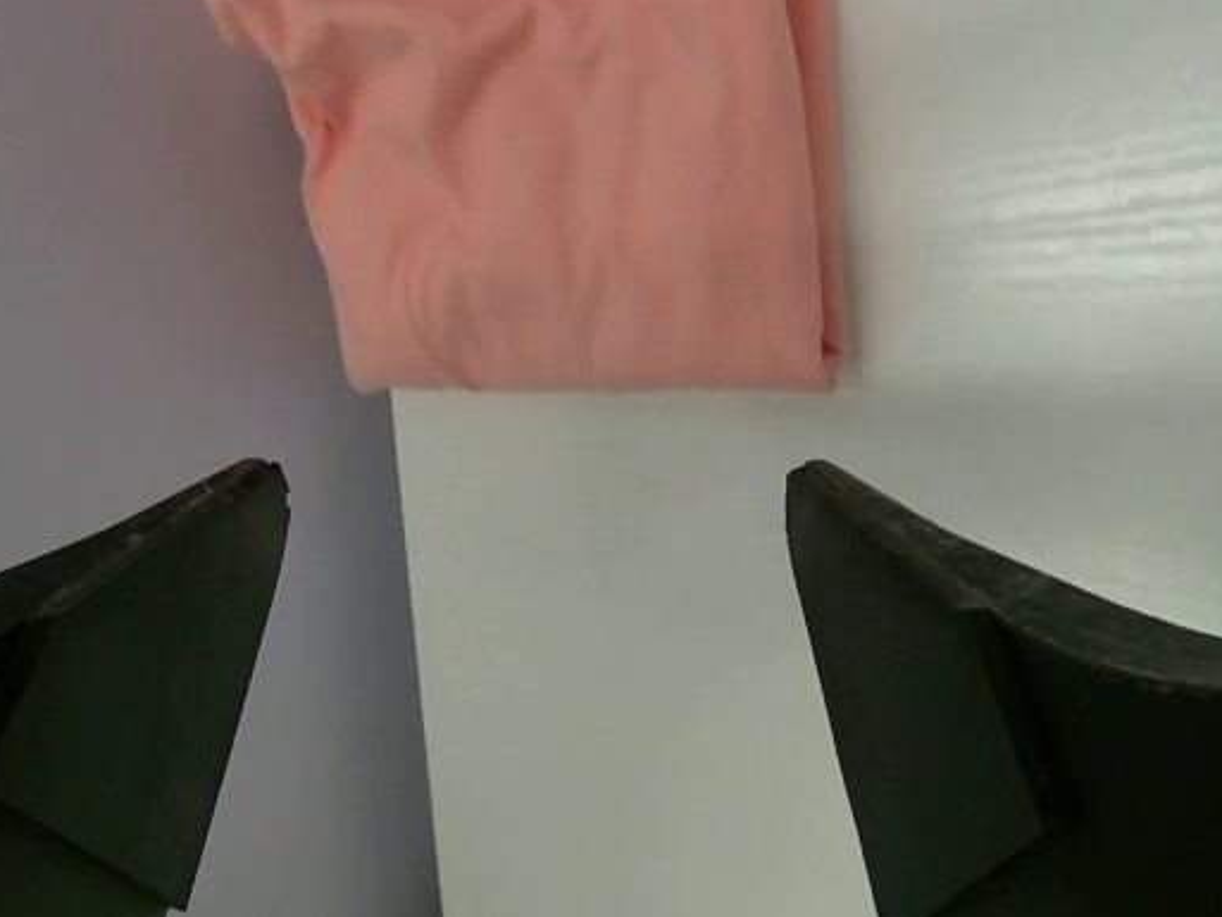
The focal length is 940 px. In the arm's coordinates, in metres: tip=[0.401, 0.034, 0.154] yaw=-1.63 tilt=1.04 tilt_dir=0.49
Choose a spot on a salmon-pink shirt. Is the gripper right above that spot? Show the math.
Salmon-pink shirt: at (558, 98)
Going straight down, the gripper lands at: (878, 407)
Offset right in the picture ≈ -0.082 m
Offset up in the picture ≈ 0.088 m
Picture right, in the arm's axes = (cos(yaw), sin(yaw)) = (cos(-1.63), sin(-1.63)) = (-0.059, -0.998)
Picture up, in the arm's axes = (-sin(yaw), cos(yaw)) = (0.998, -0.059)
Move = offset right · picture right + offset up · picture up = -0.082 · (-0.059, -0.998) + 0.088 · (0.998, -0.059) = (0.093, 0.077) m
Goal = tip + move = (0.401, 0.034) + (0.093, 0.077) = (0.494, 0.111) m
Length of the move = √(0.093² + 0.077²) = 0.121 m
Lined up (within 0.02 m)? 0.121 ≥ 0.02, so no
